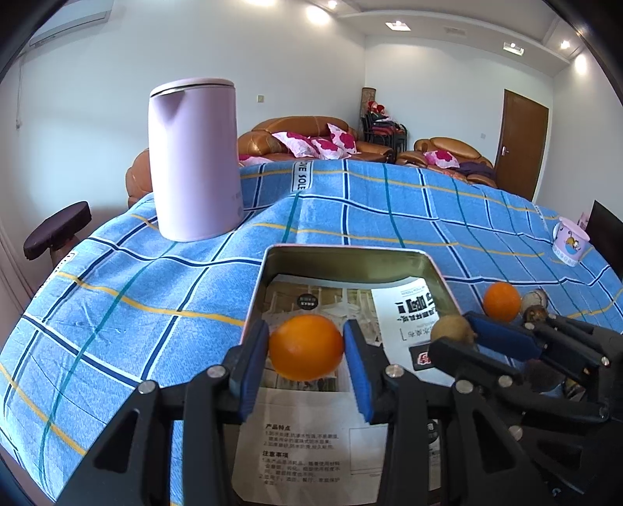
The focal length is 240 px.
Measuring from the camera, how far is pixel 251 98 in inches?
81.12

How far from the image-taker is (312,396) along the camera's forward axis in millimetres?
141

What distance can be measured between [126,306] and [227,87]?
0.279 m

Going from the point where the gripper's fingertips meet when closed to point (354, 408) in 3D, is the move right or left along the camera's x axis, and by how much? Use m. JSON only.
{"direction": "right", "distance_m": 0.033}

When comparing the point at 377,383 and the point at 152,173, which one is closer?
the point at 377,383

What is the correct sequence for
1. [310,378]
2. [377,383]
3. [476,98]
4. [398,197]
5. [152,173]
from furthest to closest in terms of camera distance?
1. [476,98]
2. [398,197]
3. [152,173]
4. [310,378]
5. [377,383]

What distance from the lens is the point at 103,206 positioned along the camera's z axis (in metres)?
1.376

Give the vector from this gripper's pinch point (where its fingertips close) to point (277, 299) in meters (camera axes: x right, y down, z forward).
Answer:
(-0.024, -0.005, 0.080)

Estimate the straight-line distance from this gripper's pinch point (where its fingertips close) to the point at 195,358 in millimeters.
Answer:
93

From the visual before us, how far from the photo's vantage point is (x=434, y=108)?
2924mm

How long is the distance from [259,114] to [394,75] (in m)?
2.806

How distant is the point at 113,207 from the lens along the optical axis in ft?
4.773

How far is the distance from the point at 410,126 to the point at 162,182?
439.7cm

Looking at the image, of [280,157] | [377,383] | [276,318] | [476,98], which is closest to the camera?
[377,383]

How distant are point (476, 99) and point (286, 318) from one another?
4533 millimetres

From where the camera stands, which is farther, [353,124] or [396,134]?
[353,124]

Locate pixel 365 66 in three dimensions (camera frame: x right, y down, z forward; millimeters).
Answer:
(1144, -3757, 3184)

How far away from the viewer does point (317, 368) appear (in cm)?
10.4

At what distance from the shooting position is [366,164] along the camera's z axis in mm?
414

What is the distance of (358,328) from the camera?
0.349ft

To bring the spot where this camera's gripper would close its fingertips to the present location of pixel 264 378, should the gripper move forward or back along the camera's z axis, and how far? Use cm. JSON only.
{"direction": "forward", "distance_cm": 1.9}

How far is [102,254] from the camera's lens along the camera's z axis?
0.739 feet

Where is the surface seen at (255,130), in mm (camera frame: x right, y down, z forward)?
(-526, -1463, 2224)

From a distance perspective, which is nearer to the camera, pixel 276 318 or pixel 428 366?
pixel 428 366

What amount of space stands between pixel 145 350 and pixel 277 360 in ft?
0.420

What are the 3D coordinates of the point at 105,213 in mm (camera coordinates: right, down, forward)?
(-1635, -434, 1409)

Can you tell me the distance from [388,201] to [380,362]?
13.78 inches
